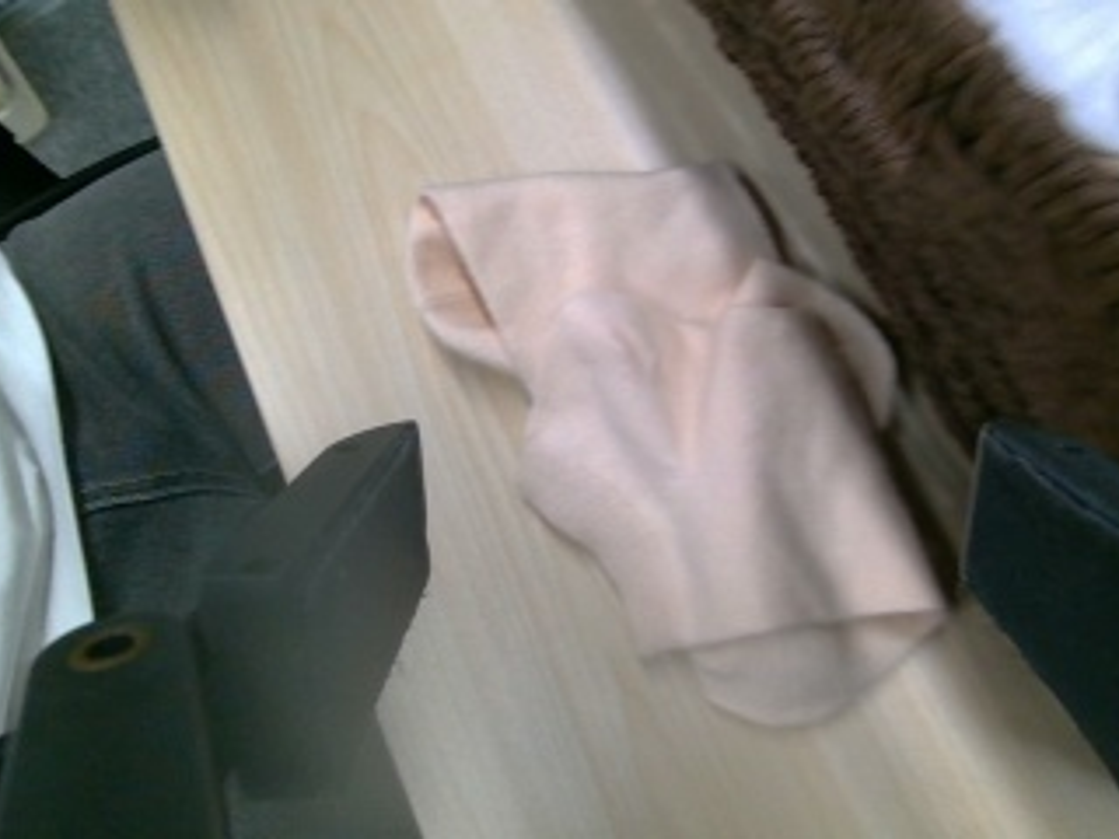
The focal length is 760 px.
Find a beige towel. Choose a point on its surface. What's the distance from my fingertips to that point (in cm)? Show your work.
Where the fingertips would meet: at (687, 477), depth ~ 11.2 cm
Beige towel: at (704, 372), depth ~ 21.4 cm
Forward = object depth - fingertip depth = 21.4 - 11.2 = 10.2 cm
Right of the fingertips ~ 1.3 cm
Down from the fingertips ~ -2.2 cm
Straight-line distance = sqrt(forward**2 + right**2 + down**2) = sqrt(10.2**2 + 1.3**2 + (-2.2)**2) = 10.5 cm
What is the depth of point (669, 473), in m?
0.211
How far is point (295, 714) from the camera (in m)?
0.067
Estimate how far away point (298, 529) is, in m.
0.072
